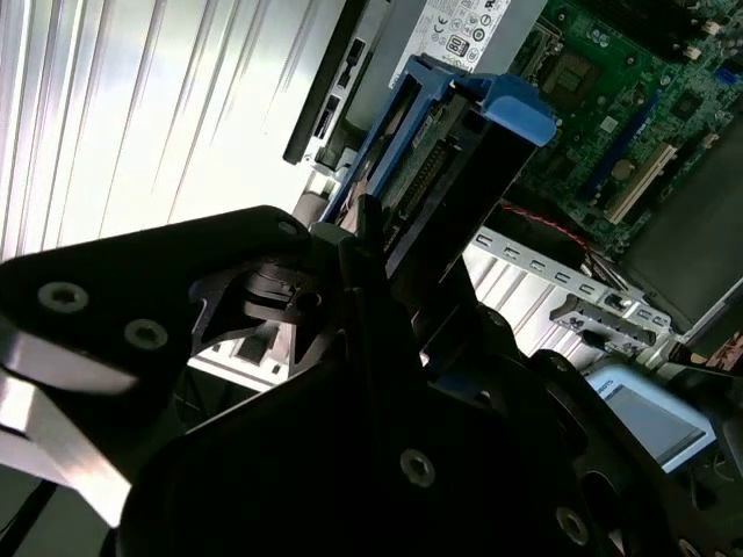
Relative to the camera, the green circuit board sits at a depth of 0.403 m.
